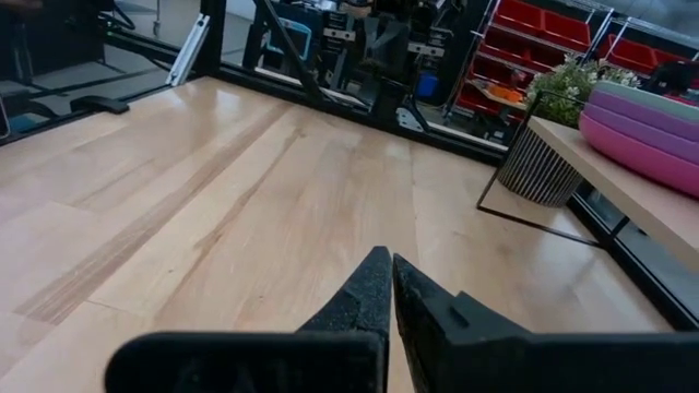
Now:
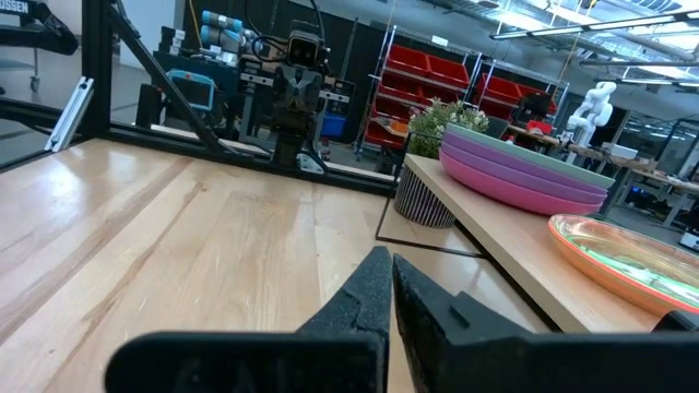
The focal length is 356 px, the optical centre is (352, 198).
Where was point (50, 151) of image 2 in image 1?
[170, 85]
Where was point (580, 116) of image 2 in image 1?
out of view
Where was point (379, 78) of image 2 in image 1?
[482, 35]
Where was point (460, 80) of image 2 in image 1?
[579, 41]
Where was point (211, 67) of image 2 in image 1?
[309, 15]
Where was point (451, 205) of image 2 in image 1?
[596, 179]
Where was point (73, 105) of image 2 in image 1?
[191, 41]
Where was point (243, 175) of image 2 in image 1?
[340, 125]
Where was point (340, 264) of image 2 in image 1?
[439, 230]
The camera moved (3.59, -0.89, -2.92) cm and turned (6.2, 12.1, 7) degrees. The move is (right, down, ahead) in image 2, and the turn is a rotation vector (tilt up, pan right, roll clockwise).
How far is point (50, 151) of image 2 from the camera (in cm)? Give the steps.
In image 1: (170, 85)
Lens distortion: small
With the camera's turn undone = (170, 85) rotated by (-6.2, -12.1, -7) degrees = (57, 143)
Shift in y = 143 − 151 = -8 px, too small to triangulate
Depth ≈ 55.5 cm
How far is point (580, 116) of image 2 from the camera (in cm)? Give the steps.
In image 1: out of view, so can't triangulate
Depth ≈ 331.7 cm
